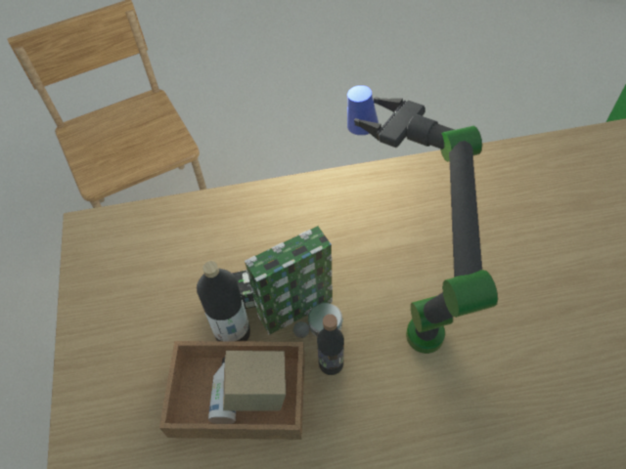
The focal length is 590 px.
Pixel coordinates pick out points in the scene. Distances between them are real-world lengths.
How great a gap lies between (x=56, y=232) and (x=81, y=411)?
1.360 metres

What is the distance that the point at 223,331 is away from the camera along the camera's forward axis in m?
1.347

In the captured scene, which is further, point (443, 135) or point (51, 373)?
point (51, 373)

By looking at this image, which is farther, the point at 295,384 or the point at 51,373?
the point at 51,373

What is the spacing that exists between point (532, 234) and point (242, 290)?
0.798 metres

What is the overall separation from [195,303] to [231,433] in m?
0.366

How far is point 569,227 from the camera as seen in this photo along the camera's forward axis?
5.229 ft

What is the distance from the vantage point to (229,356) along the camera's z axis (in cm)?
125.4

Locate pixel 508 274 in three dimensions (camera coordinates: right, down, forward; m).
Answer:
(0.509, 0.104, 1.518)

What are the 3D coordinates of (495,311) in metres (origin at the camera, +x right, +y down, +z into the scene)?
(0.457, 0.193, 1.459)

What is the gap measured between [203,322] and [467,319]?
25.84 inches

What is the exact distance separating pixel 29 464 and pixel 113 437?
0.886 meters

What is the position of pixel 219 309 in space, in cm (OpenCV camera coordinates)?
(-20.0, 16.0, 125.5)

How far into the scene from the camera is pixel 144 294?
1.522 meters

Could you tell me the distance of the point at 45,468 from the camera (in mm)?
1966

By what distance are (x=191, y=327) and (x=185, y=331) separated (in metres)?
0.017

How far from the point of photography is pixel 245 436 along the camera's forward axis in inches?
50.68

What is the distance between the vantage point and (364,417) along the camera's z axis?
1321 mm

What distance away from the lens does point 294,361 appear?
1.401m

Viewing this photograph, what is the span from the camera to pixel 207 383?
1377 millimetres
